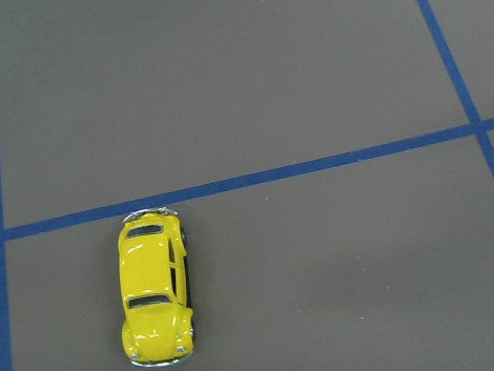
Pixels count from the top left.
Width of the yellow beetle toy car greater than 10 cm?
No.

How long is the yellow beetle toy car at its longest point? Tell me briefly.
Best guess, 11.0 cm.

